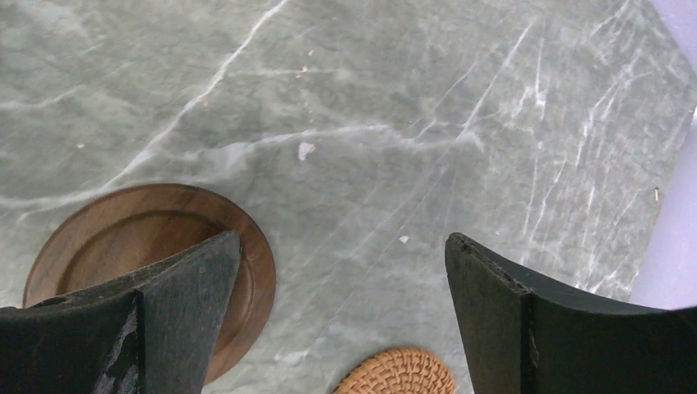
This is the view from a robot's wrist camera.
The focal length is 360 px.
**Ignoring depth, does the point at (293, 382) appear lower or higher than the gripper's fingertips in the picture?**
Lower.

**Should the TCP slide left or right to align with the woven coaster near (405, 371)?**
Right.

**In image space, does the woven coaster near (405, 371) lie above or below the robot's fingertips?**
Below.

